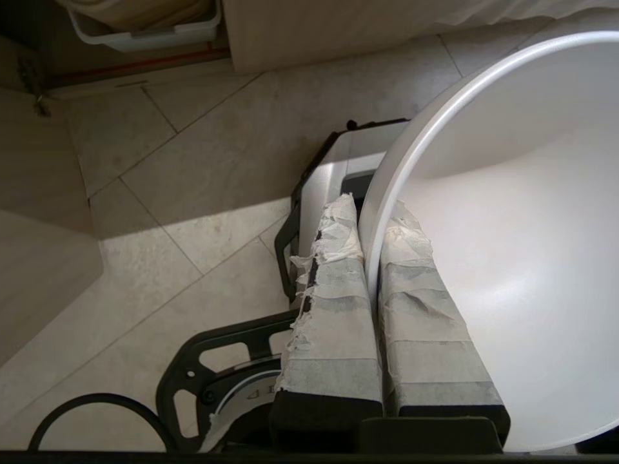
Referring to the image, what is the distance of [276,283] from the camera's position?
118.0cm

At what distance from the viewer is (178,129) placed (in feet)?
3.51

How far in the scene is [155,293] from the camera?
1139 mm

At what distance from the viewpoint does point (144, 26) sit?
0.81 m

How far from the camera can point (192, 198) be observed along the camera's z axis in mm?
1105

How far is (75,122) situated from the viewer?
103.2cm

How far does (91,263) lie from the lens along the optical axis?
986mm

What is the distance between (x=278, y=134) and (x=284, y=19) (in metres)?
0.50

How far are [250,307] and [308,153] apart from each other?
1.498 feet

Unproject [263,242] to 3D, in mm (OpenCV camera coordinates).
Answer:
(-125, 30, 1154)

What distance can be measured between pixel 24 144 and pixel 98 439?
812 millimetres

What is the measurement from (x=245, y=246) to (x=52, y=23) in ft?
2.14

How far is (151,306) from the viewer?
114.4 centimetres

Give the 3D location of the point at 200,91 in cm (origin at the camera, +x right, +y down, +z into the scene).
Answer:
(-27.1, -35.1, 105.8)

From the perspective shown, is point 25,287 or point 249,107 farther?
point 249,107

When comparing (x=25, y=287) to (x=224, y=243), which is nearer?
(x=25, y=287)

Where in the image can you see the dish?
(570, 245)
